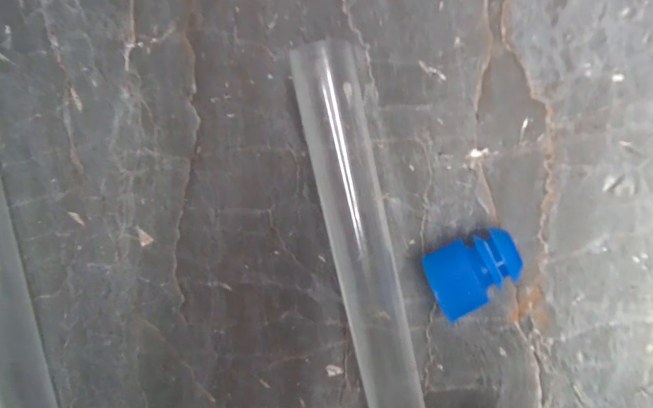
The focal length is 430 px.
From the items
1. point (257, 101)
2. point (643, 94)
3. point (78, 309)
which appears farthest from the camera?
point (78, 309)

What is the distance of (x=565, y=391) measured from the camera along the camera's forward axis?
3.77 inches

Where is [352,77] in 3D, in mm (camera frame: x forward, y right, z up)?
(109, 7, 29)

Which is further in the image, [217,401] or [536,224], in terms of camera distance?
[217,401]

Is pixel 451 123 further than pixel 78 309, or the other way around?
pixel 78 309

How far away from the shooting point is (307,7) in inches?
4.38

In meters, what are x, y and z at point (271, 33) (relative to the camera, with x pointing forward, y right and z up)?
(0.116, -0.012, 0.040)

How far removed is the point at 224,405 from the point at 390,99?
0.322ft

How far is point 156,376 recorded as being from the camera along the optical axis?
0.474 feet

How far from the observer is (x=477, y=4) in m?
0.095

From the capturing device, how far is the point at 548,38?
0.294 feet

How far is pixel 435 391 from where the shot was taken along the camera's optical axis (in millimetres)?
109

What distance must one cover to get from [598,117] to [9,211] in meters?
0.174

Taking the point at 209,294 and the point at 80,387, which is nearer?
the point at 209,294

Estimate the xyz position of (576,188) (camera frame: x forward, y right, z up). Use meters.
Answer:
(0.090, 0.058, 0.004)

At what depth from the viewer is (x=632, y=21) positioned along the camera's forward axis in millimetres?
83

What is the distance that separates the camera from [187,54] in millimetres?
126

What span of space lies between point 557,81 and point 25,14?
0.149 metres

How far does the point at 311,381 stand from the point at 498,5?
10.3 cm

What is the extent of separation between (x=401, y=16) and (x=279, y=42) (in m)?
0.032

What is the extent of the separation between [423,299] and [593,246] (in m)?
0.043

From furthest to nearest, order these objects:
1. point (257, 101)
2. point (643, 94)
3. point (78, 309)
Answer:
1. point (78, 309)
2. point (257, 101)
3. point (643, 94)

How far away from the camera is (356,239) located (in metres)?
0.113
